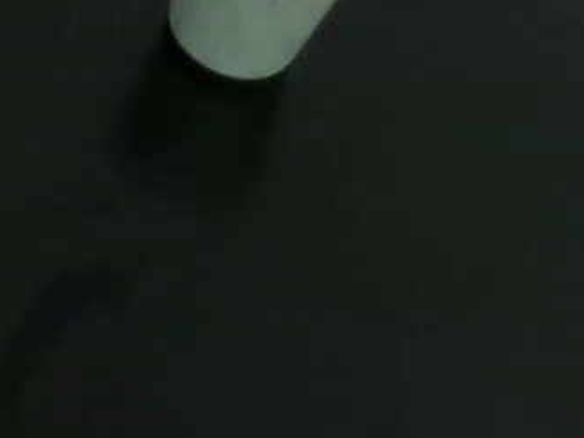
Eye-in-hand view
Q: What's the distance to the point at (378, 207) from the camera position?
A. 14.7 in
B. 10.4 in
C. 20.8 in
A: C.
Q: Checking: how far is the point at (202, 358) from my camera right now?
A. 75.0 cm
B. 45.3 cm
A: B.
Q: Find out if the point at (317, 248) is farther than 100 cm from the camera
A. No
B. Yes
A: A.
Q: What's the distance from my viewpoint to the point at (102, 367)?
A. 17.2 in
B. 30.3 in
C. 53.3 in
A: A.
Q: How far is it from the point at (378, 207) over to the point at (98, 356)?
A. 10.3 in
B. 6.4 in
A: B.
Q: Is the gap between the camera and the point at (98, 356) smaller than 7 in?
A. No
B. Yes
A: A.
